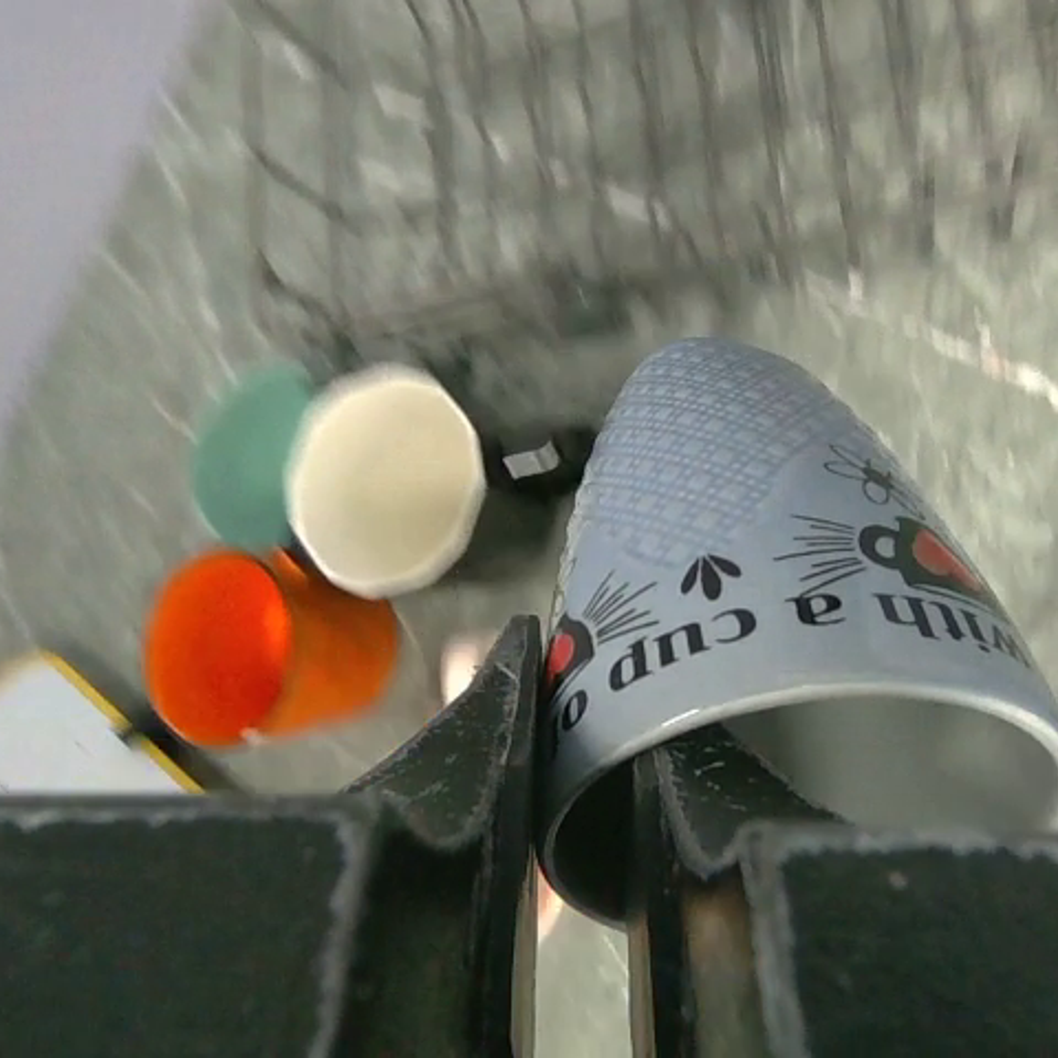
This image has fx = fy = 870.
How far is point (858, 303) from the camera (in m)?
0.38
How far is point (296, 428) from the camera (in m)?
0.44
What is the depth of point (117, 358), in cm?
53.4
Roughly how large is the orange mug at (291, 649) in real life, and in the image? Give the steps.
Physical span ≈ 11.4 cm
Edge pixels: (144, 649), (395, 649)
Apparent span = 395 - 144 = 251 px
